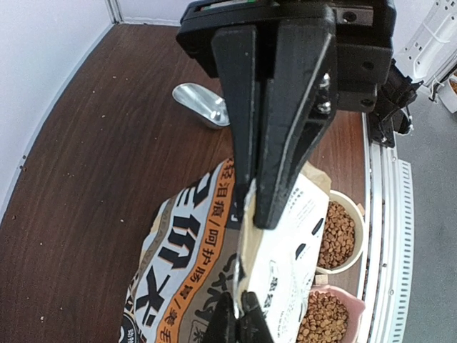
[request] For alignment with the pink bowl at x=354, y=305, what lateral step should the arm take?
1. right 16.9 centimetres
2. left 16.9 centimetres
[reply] 1. right 16.9 centimetres
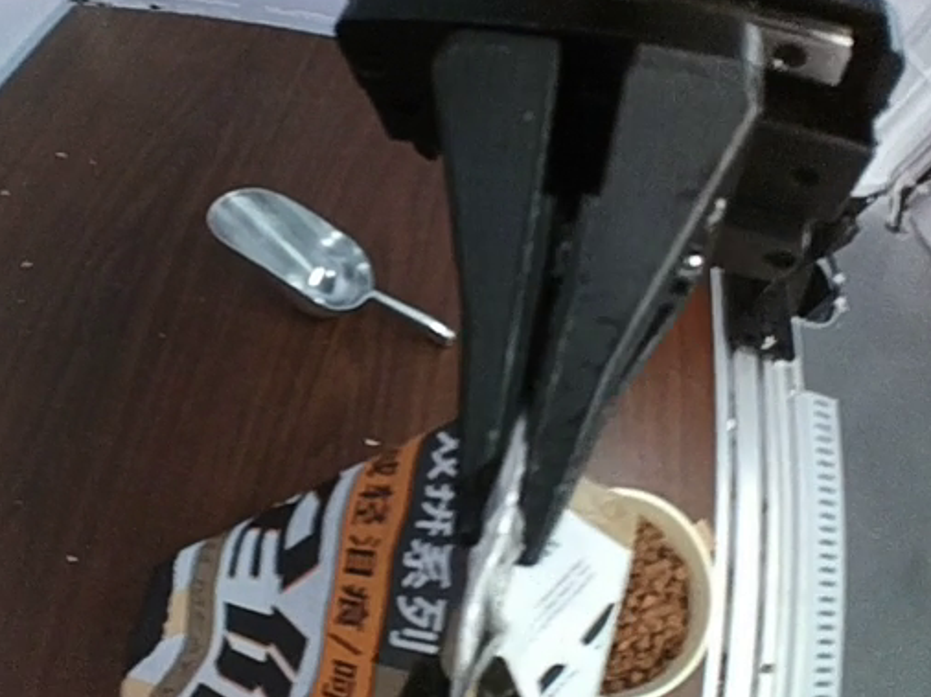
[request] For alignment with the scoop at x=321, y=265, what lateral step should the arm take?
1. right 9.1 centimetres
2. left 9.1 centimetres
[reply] 2. left 9.1 centimetres
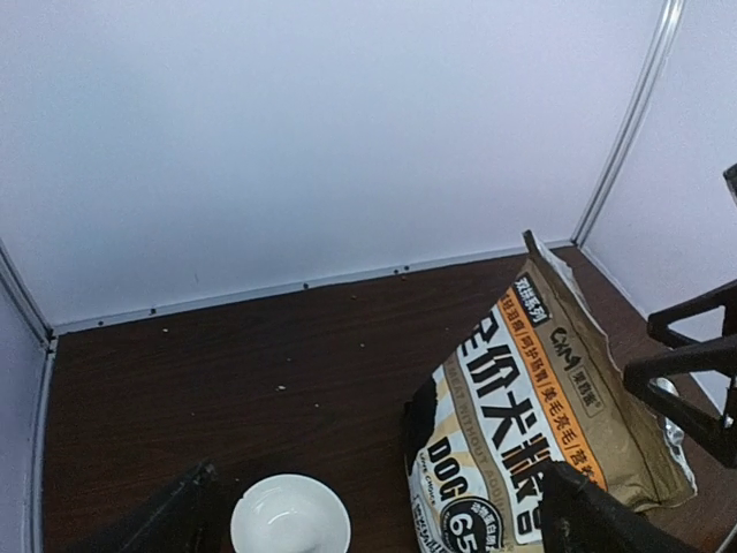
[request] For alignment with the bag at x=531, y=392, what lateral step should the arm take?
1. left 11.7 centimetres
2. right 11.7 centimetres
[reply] 2. right 11.7 centimetres
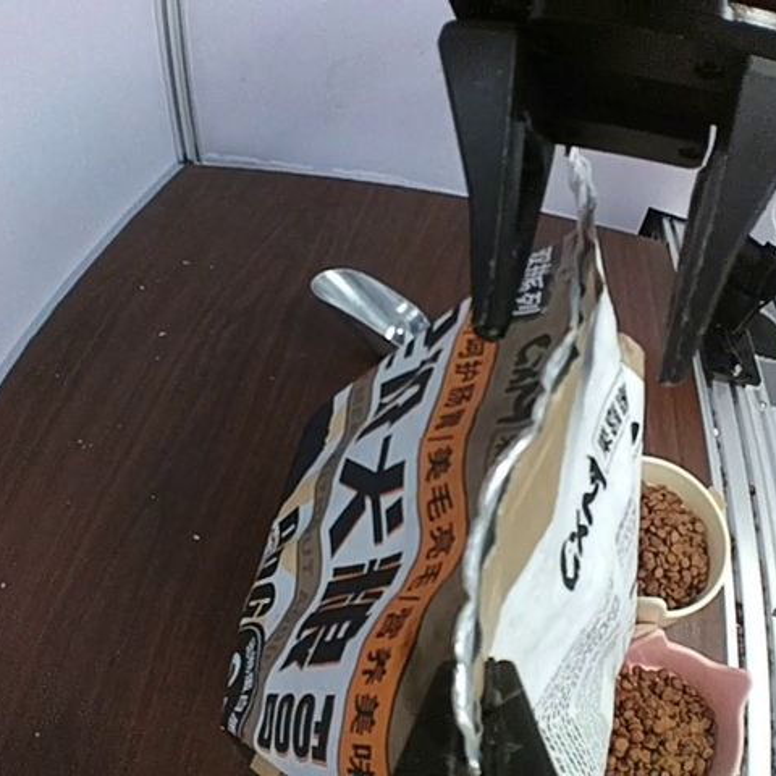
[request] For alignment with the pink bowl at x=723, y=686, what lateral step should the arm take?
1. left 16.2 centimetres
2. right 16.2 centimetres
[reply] 2. right 16.2 centimetres
